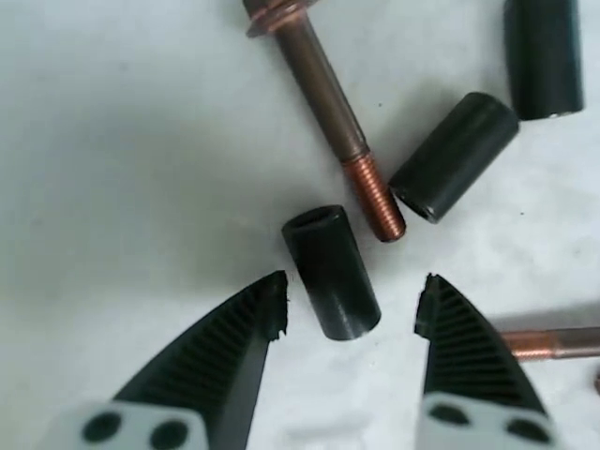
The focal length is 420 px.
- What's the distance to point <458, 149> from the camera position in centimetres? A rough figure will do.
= 12
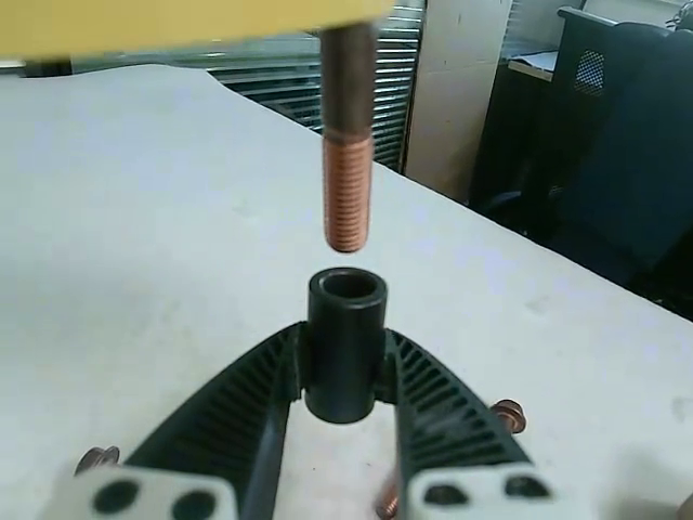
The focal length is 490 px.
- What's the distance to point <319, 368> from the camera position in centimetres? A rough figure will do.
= 12
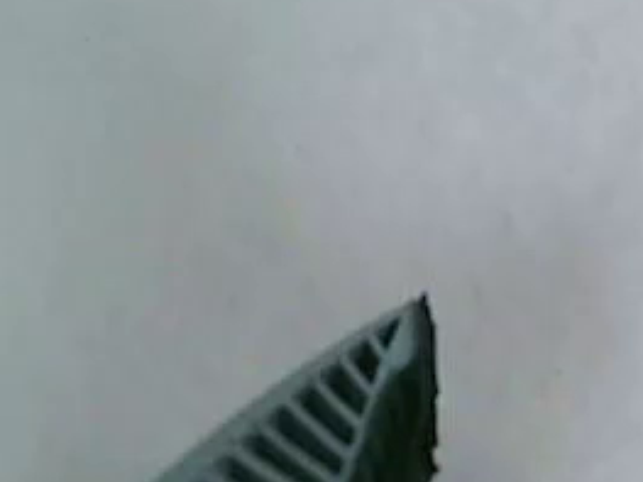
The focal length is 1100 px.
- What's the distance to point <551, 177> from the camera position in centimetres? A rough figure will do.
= 20
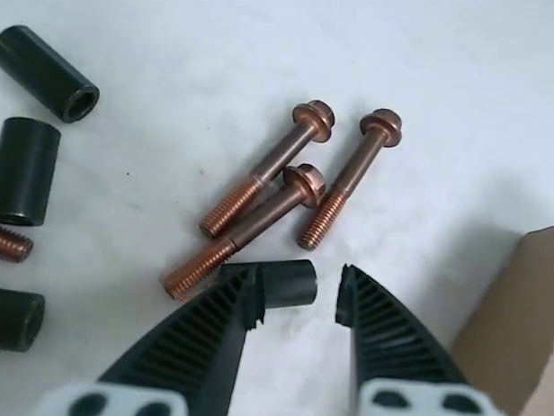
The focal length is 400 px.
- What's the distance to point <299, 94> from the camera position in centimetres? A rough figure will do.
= 20
